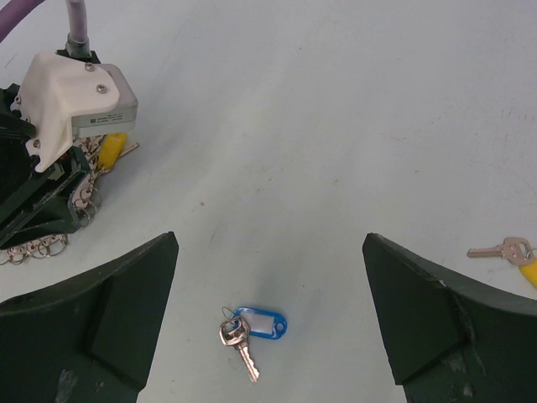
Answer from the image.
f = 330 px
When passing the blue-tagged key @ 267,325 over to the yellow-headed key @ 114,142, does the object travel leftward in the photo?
yes
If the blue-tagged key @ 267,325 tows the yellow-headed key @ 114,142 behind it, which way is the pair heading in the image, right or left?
right
